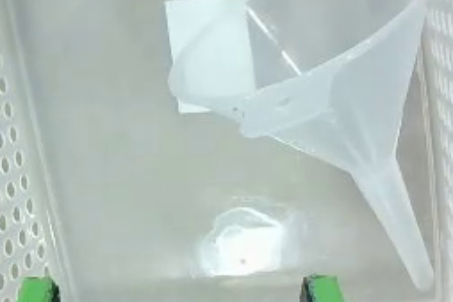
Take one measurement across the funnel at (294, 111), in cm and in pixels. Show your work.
True size ≈ 10.0 cm
Endpoints: (181, 110), (404, 113)
Apparent size = √((404 − 181)² + (113 − 110)²) = 223 px
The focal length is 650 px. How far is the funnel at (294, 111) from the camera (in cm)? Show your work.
Distance = focal length × true size ÷ apparent size = 650 × 10.0 ÷ 223 = 29.1 cm
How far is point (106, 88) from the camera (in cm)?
30.7
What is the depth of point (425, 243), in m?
0.28
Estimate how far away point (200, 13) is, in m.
0.28
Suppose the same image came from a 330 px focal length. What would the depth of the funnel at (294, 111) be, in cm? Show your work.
Distance = focal length × true size ÷ apparent size = 330 × 10.0 ÷ 223 = 14.8 cm
